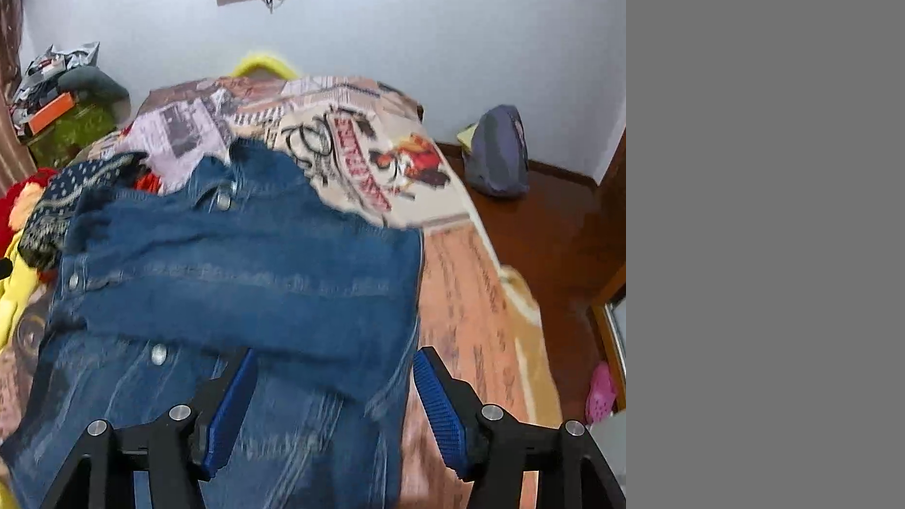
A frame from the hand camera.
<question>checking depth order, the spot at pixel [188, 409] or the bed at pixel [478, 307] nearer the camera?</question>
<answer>the spot at pixel [188, 409]</answer>
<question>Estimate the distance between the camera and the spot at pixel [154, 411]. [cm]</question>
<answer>20.8 centimeters</answer>
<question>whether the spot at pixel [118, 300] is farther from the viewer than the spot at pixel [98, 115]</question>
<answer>no</answer>
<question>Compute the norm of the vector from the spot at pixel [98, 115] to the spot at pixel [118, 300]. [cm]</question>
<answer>173.9 centimeters</answer>
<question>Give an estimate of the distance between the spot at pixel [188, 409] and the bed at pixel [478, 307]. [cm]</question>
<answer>29.9 centimeters</answer>
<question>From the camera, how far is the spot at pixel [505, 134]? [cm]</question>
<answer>112.8 centimeters</answer>
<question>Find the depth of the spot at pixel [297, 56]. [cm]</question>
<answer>123.8 centimeters</answer>
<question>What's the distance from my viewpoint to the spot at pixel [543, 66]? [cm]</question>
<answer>96.3 centimeters</answer>
